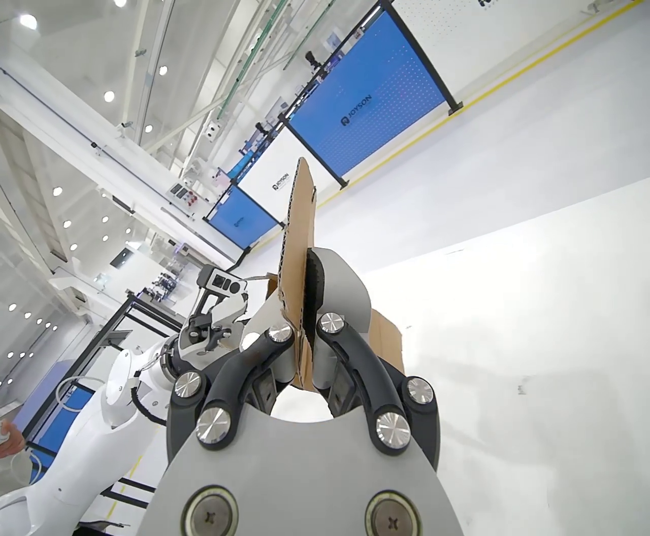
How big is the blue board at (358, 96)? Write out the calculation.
Actual size ≈ 143.8 cm
Edge pixels: (303, 137), (416, 55)
Size in the image = √((416 - 303)² + (137 - 55)²) = 140 px
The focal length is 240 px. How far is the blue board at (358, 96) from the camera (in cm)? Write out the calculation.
Depth = focal length · actual size / size in the image = 240 · 143.8 / 140 = 246.5 cm
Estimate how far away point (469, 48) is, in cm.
186.8
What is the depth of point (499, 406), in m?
0.231
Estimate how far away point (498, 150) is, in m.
1.460
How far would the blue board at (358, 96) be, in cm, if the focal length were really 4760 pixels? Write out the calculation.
Depth = focal length · actual size / size in the image = 4760 · 143.8 / 140 = 4889.2 cm
